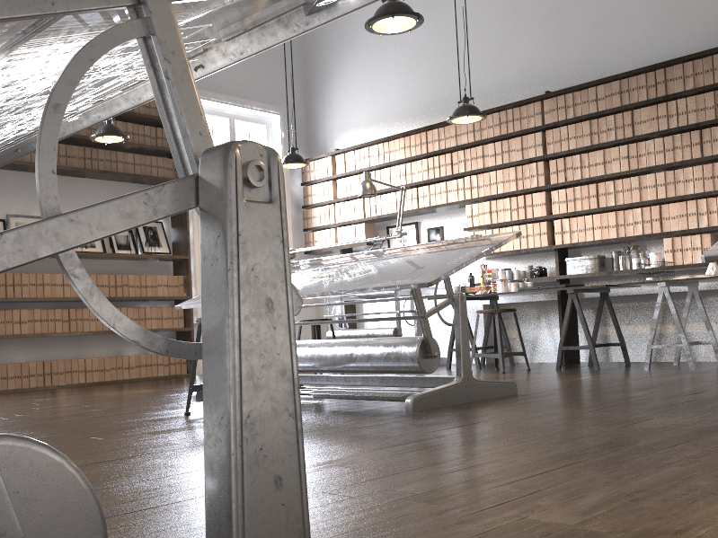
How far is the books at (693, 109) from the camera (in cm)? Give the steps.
Edges: (691, 96), (693, 123)
True span: about 21.9 cm
Span in pixels = sqrt((693 - 691)^2 + (123 - 96)^2) = 27 px
Focal length: about 800 px
Distance from the camera = focal length * true span / span in pixels = 800 * 21.9 / 27 = 648.9 cm
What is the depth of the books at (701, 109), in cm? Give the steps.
Edges: (700, 94), (702, 121)
True span: about 21.7 cm
Span in pixels = sqrt((702 - 700)^2 + (121 - 94)^2) = 27 px
Distance from the camera = focal length * true span / span in pixels = 800 * 21.7 / 27 = 643.0 cm
